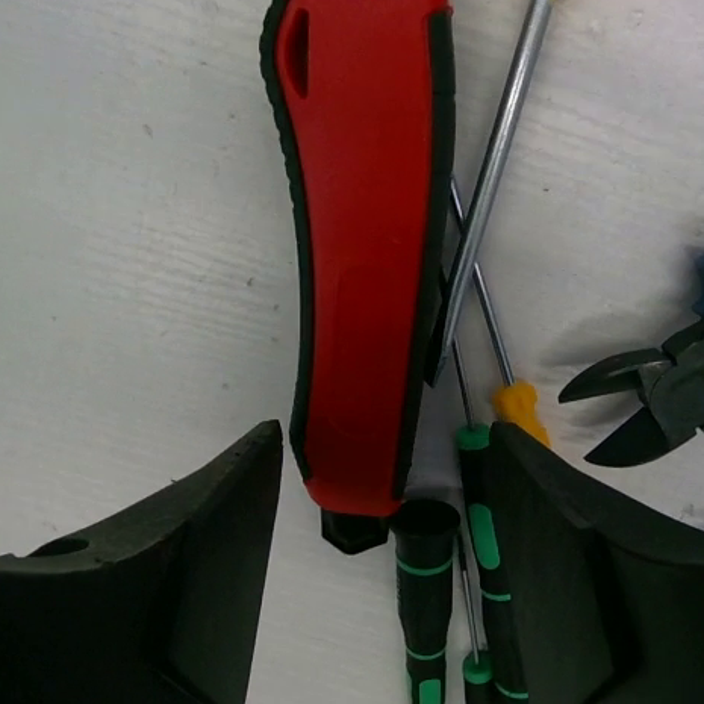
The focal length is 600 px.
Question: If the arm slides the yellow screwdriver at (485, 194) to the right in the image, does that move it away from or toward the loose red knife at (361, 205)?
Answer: away from

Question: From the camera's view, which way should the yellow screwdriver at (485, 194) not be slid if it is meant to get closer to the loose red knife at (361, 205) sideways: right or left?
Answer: right

